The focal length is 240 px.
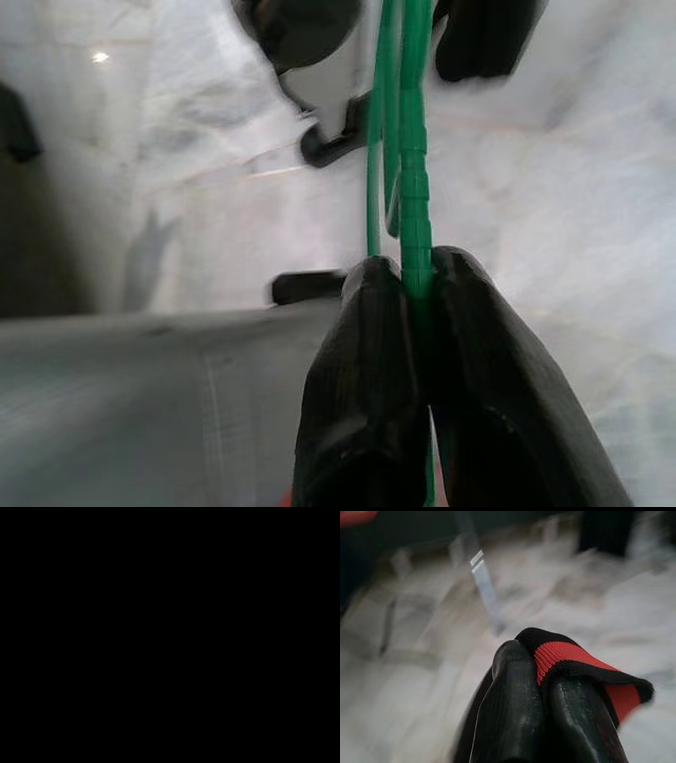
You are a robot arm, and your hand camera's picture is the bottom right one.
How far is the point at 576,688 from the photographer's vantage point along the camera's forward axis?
61 mm

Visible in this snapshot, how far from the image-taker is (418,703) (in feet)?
3.10

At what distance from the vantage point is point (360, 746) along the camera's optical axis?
86.6 centimetres

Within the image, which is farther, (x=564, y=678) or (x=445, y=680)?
(x=445, y=680)

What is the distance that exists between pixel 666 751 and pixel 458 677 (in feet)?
2.66

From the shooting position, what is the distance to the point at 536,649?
7.7 centimetres

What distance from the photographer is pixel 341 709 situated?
3.138 ft

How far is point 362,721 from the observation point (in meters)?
0.92

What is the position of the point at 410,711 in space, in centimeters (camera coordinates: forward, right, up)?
(92.5, -37.3, -28.4)

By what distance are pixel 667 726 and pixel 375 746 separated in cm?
103.9

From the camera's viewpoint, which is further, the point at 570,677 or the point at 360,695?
the point at 360,695

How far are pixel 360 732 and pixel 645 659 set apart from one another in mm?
1133

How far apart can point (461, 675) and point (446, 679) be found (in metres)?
0.06

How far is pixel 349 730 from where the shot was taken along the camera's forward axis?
0.90 m

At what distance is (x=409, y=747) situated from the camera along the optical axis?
0.85 meters

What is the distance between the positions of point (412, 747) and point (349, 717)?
297mm

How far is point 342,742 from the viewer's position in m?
0.88

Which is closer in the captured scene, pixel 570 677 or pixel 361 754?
pixel 570 677

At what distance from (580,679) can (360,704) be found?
1111 millimetres

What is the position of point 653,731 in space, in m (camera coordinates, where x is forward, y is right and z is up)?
(0.827, 0.517, -0.335)

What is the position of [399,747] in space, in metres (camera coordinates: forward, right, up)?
(0.850, -0.380, -0.389)
